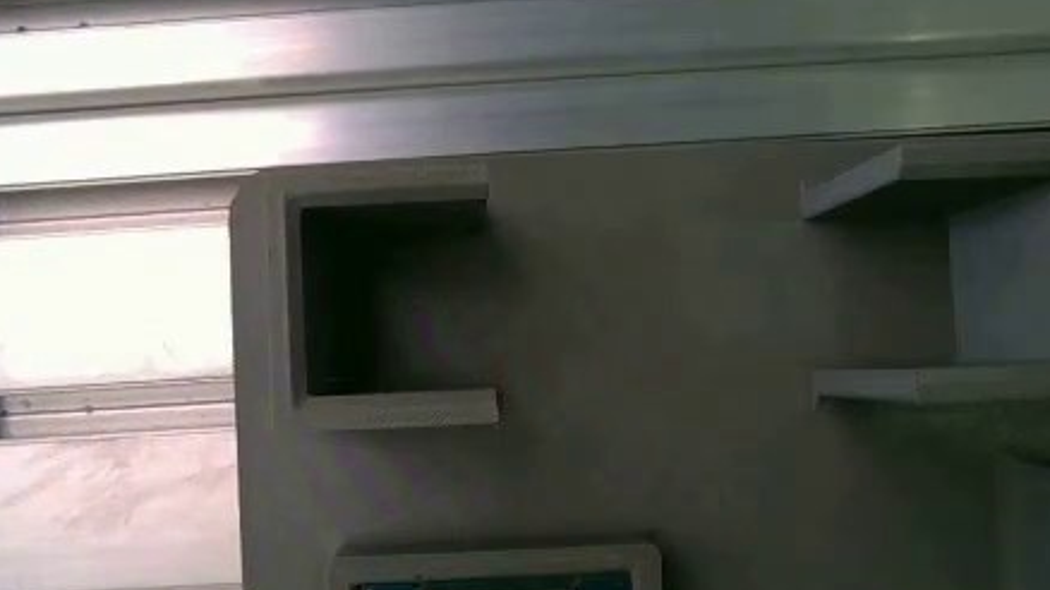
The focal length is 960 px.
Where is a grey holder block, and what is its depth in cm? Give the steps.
Position in the image: (1034, 224)
Endpoints: (962, 155), (975, 402)
Apparent size = √((975 − 962)² + (402 − 155)²) = 247 px
Real size ≈ 3.6 cm
Distance = focal length × real size / apparent size = 960 × 3.6 / 247 = 14.0 cm
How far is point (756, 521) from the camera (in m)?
0.18
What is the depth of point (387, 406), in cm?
13.8
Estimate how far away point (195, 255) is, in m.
0.18
